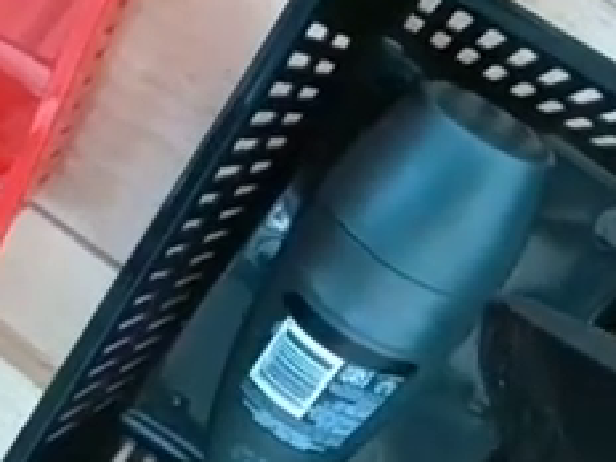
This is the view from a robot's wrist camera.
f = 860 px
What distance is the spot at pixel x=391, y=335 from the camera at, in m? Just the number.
0.187
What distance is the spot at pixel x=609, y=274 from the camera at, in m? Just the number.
0.220
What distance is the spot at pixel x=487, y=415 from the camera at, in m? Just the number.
0.232
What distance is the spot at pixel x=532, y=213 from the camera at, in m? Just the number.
0.184
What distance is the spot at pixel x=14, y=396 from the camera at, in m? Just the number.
0.246
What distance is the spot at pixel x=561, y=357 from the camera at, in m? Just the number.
0.106
